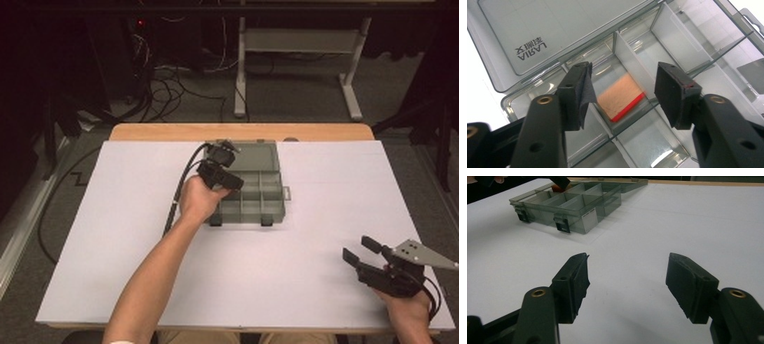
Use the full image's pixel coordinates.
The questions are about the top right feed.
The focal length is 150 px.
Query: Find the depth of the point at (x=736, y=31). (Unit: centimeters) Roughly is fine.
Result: 14 centimeters.
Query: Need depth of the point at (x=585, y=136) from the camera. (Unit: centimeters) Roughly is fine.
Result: 14 centimeters.
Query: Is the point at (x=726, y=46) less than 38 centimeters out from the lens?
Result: Yes.
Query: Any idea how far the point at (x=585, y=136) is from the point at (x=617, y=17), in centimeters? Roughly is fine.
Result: 13 centimeters.
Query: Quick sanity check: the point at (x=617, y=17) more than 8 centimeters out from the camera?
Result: Yes.
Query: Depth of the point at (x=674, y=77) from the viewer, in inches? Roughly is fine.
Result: 3 inches.
